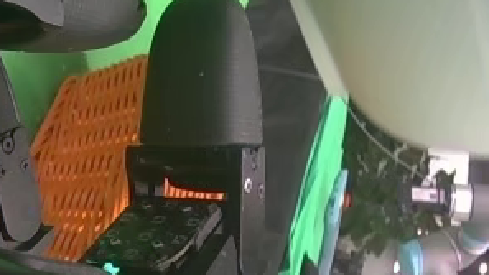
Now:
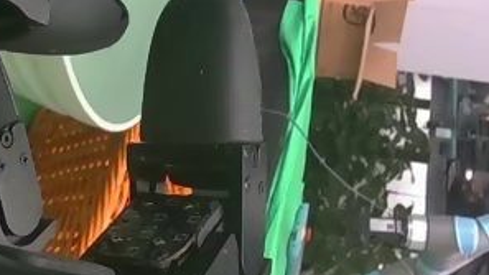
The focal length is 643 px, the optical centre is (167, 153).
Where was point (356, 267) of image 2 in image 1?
[395, 234]
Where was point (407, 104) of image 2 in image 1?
hidden
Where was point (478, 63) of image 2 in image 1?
out of view
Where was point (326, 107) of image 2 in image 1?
hidden
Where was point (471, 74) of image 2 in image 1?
out of view
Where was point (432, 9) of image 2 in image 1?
out of view
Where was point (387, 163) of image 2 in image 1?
hidden
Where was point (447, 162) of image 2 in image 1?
out of view
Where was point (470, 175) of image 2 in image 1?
out of view
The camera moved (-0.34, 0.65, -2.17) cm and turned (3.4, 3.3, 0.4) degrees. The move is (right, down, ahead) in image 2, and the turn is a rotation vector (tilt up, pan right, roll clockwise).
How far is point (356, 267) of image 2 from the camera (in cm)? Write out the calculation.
In image 1: (395, 234)
Lens distortion: small
With the camera's turn undone = (395, 234) rotated by (-3.4, -3.3, -0.4) degrees = (357, 270)
Disparity in y = 270 - 267 = 3 px, too small to triangulate
Estimated depth ≈ 447.9 cm
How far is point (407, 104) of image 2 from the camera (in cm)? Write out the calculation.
In image 1: hidden, so can't triangulate
Estimated depth ≈ 491.9 cm
